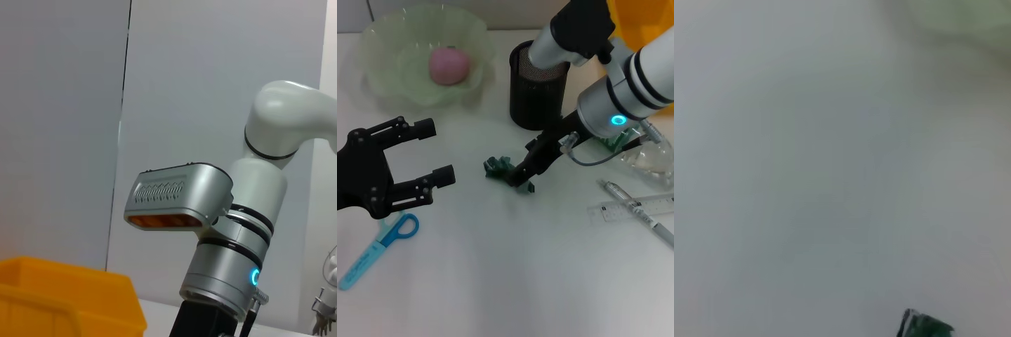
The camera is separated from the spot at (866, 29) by 32.3 cm.
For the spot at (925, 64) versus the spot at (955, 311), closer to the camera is the spot at (955, 311).
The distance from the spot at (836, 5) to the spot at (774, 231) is 14.0 cm.
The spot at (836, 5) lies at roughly 33.5 cm from the camera.
